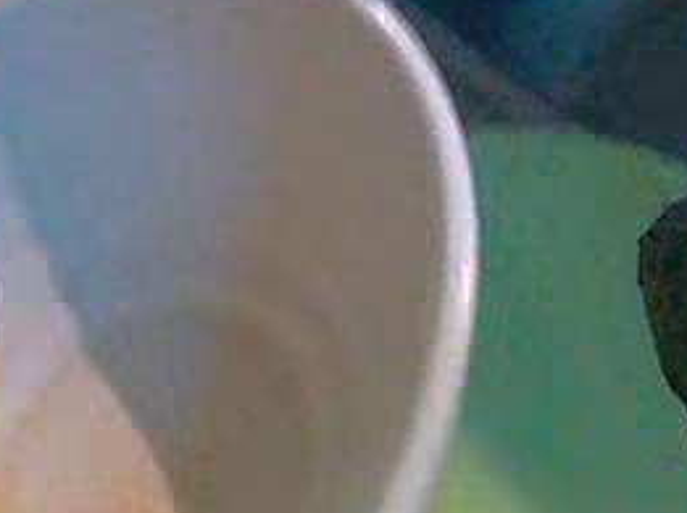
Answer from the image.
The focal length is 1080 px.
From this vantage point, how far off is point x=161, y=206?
20.4 cm.

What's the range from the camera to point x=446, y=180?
13.0 cm.

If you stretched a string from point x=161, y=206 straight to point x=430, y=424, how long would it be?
10.1 cm.

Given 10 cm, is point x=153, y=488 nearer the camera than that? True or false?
False.

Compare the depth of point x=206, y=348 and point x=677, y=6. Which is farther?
Point x=677, y=6.

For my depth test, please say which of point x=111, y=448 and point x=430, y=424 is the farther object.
Point x=111, y=448.

